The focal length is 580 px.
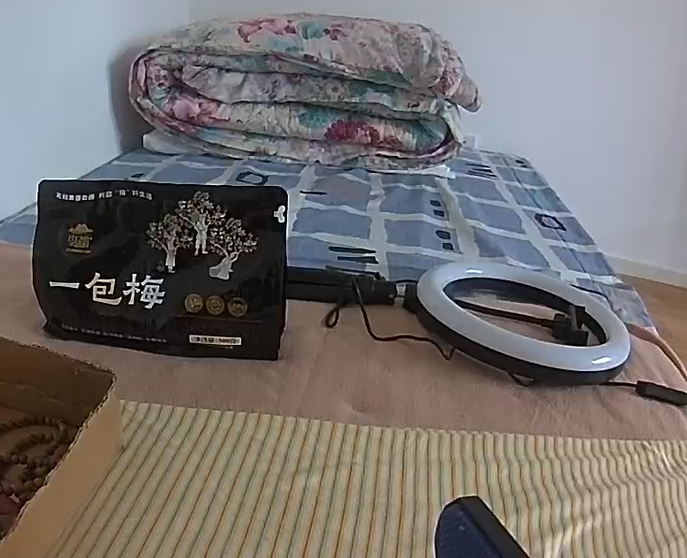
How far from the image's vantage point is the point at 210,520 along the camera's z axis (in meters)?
0.33

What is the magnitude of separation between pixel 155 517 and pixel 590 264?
79.2cm

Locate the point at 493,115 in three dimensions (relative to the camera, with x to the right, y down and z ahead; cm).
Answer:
(46.2, -47.7, 162.3)

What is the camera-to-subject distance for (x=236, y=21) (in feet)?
3.77

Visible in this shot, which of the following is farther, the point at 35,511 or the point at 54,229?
the point at 54,229

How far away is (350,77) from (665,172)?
113.3 cm

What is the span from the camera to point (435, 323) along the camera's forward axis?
57.6 centimetres

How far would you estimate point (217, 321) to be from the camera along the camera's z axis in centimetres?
49.5

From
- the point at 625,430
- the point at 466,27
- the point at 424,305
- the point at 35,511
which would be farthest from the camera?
the point at 466,27

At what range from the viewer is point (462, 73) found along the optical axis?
3.808 feet

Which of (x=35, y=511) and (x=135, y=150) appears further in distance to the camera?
(x=135, y=150)

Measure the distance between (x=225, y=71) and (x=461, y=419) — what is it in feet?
3.11

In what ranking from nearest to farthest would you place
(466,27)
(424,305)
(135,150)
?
(424,305), (135,150), (466,27)

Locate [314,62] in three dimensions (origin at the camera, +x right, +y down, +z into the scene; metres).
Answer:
(-0.041, -0.442, 1.124)

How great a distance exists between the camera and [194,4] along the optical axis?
1.54 meters

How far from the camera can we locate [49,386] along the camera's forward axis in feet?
1.23

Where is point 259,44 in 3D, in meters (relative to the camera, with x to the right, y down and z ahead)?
(-0.151, -0.485, 1.114)

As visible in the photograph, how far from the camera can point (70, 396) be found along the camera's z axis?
0.37 metres

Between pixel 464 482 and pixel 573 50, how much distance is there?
151.3cm

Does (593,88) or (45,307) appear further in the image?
(593,88)

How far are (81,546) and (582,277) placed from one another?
768mm

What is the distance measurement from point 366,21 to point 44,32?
65.1 cm

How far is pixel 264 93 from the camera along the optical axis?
3.883 feet
